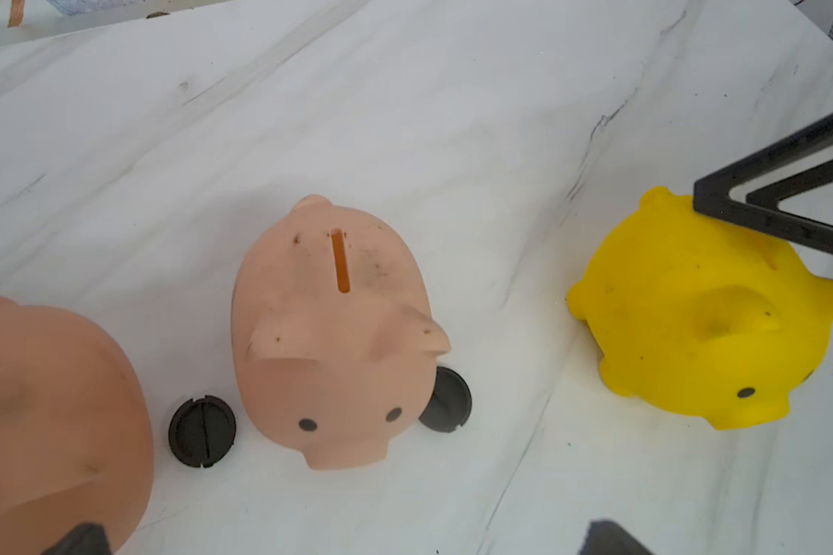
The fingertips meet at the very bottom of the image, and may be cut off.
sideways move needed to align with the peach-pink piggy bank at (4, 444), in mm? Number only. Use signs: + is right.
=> -118
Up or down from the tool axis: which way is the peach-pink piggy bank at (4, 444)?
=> down
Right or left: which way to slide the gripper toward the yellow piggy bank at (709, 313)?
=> right
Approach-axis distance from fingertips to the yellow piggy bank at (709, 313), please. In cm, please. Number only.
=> 13
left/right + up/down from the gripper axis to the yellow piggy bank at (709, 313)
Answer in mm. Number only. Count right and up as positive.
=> (166, -30)
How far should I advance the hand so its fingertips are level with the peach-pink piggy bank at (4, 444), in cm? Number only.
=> 6
